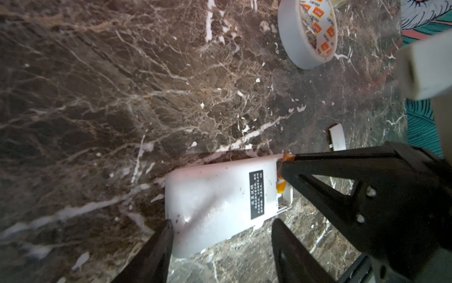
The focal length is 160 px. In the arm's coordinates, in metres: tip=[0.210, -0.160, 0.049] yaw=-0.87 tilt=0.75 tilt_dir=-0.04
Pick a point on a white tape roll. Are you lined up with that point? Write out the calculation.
White tape roll: at (308, 57)
Where the gripper would land, going straight down: (204, 216)
Offset right in the image ≈ 0.133 m
Offset up in the image ≈ 0.142 m
Image right, in the arm's axes = (cos(yaw), sin(yaw)) = (cos(-0.87), sin(-0.87)) = (0.645, -0.764)
Image up, in the arm's axes = (-sin(yaw), cos(yaw)) = (0.764, 0.645)
Move = offset right × image right + offset up × image up = 0.133 × (0.645, -0.764) + 0.142 × (0.764, 0.645) = (0.194, -0.010) m
Target = tip + move = (0.210, -0.160) + (0.194, -0.010) = (0.404, -0.170) m
Distance to move = √(0.194² + (-0.010)²) = 0.194 m
Lined up (within 0.02 m)? 0.194 ≥ 0.02, so no
